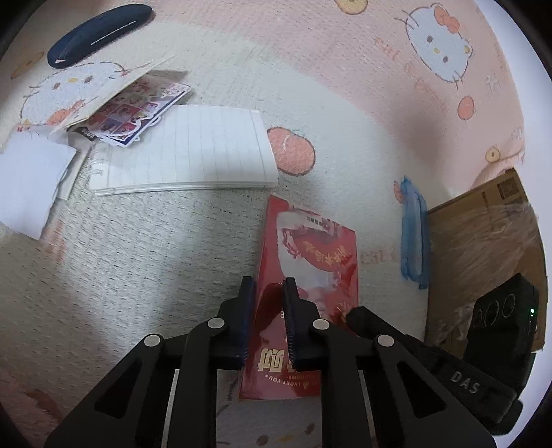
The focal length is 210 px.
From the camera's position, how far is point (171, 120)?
13.2 cm

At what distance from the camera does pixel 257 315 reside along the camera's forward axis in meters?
0.122

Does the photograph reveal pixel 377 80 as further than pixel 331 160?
Yes

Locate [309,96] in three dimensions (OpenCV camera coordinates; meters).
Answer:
(0.046, -0.166, 0.222)

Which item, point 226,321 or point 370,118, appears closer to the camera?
point 226,321

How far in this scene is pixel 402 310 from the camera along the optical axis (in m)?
0.203

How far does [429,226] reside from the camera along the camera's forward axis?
277 millimetres

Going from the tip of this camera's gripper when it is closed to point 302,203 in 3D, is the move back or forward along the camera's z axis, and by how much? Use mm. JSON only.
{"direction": "forward", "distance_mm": 42}

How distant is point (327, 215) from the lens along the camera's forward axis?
7.18 inches

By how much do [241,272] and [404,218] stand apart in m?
0.236

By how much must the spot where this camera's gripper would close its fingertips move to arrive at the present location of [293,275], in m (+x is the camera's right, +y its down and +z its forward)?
(0.015, -0.004, 0.013)

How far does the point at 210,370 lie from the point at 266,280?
3.05 inches

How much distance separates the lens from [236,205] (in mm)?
142

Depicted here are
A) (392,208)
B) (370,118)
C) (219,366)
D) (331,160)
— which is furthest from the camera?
(370,118)

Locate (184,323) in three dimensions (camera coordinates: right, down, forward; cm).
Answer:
(-5.0, 5.3, 10.6)

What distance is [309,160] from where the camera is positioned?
0.625 feet

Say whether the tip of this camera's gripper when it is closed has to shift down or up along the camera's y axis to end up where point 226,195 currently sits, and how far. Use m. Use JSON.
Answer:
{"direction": "up", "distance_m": 0.059}

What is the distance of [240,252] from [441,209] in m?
0.324

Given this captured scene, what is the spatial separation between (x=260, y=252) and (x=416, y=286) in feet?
0.747

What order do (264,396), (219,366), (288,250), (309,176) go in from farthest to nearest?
1. (309,176)
2. (288,250)
3. (264,396)
4. (219,366)

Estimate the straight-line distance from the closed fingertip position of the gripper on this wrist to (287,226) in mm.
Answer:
45

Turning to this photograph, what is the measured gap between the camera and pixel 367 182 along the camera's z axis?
0.747 ft

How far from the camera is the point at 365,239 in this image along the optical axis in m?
0.200

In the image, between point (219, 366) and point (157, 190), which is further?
point (157, 190)

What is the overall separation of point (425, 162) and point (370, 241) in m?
0.322

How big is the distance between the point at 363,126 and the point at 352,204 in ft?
0.489

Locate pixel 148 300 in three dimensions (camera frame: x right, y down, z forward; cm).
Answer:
(-7.0, 3.9, 10.0)
